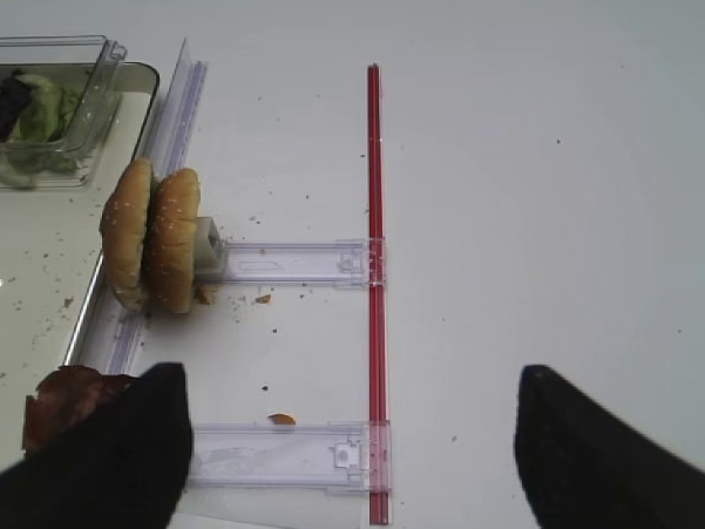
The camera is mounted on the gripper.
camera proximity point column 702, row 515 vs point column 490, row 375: point column 702, row 515
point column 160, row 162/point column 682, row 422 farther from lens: point column 160, row 162
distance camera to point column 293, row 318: 38.6 cm
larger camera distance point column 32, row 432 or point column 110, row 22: point column 110, row 22
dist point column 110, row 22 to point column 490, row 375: 51.3 cm
